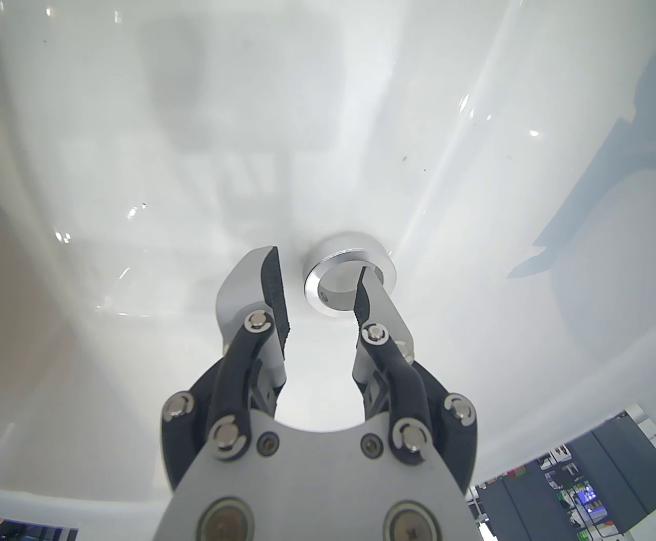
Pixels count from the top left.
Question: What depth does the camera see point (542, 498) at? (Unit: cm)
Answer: Roughly 361.8 centimeters.

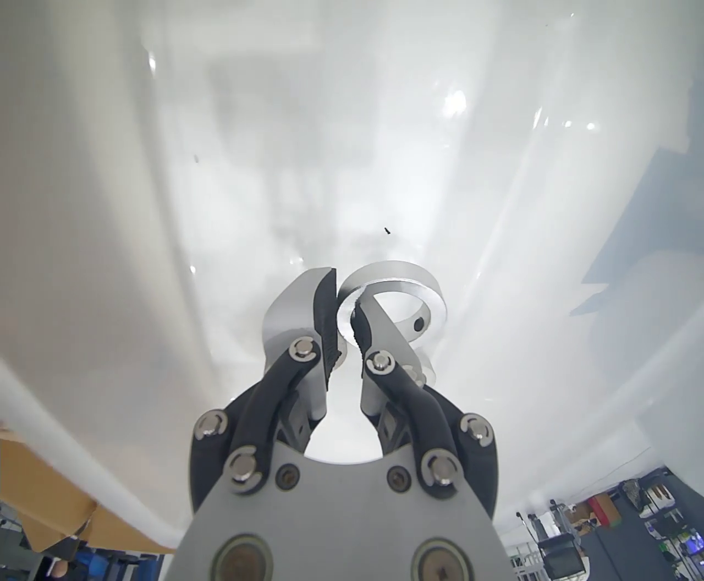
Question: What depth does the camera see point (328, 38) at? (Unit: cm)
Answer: Roughly 9.7 centimeters.

